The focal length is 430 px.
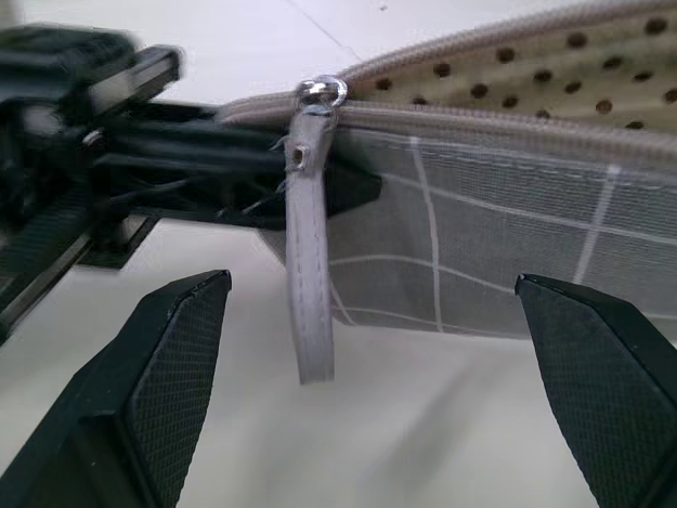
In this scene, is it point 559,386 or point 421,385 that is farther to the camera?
point 421,385

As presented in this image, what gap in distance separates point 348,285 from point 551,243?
0.225 feet

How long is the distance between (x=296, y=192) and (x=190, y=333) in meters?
0.04

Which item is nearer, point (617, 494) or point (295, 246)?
point (617, 494)

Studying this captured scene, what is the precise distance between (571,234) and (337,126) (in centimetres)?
7.0

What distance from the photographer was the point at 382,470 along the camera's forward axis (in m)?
0.16

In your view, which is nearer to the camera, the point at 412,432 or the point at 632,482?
the point at 632,482

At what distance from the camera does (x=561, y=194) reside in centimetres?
10.8

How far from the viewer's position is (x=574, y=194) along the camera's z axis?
0.350 feet

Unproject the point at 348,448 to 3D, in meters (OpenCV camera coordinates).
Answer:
(0.004, 0.076, 0.166)

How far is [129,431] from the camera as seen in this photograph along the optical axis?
0.06 meters

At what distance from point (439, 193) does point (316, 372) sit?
0.190 ft

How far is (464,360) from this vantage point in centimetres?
18.9

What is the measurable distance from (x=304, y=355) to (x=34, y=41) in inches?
4.02

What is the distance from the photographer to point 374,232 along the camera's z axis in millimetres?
135

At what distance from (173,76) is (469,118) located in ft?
0.35

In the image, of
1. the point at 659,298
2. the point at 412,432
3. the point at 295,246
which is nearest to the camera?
the point at 295,246

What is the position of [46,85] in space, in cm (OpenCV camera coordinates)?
(-6.8, -3.9, 9.7)

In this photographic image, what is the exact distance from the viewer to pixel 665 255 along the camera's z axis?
0.377 feet

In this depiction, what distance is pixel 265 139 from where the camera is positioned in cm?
11.2

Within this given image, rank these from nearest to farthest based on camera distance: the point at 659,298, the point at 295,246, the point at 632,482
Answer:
1. the point at 632,482
2. the point at 295,246
3. the point at 659,298

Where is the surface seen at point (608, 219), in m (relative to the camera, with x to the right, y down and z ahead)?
(0.069, -0.009, 0.110)

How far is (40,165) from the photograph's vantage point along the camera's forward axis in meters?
0.10
